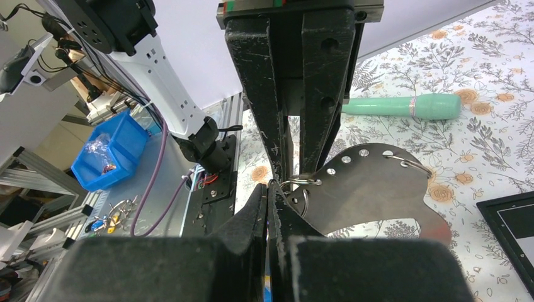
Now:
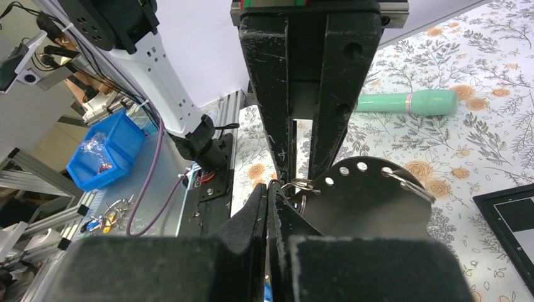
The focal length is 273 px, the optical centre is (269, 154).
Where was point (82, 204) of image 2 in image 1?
[86, 204]
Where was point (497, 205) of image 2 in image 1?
[501, 211]
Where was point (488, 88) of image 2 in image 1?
[493, 92]
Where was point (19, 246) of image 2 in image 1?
[25, 245]
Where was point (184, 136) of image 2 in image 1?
[187, 138]
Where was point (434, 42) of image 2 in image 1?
[438, 45]
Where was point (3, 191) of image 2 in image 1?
[8, 189]
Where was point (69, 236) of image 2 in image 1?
[74, 236]
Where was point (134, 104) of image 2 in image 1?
[138, 105]
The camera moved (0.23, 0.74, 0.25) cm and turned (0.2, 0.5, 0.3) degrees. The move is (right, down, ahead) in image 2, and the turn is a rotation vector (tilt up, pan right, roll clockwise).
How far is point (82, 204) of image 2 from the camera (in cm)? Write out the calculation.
In image 1: (86, 204)
Lens distortion: small
With the camera's turn undone = (86, 204) rotated by (-0.2, -0.5, -0.3) degrees = (83, 206)
Disparity in y = 206 - 204 = 2 px, too small to triangulate
Estimated depth ≈ 80.4 cm
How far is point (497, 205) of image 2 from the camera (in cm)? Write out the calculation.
In image 1: (501, 211)
Lens distortion: small
With the camera's turn undone = (501, 211) rotated by (-0.2, -0.5, -0.3) degrees = (497, 210)
Disparity in y = 210 - 205 = 5 px, too small to triangulate
Estimated depth ≈ 31.9 cm
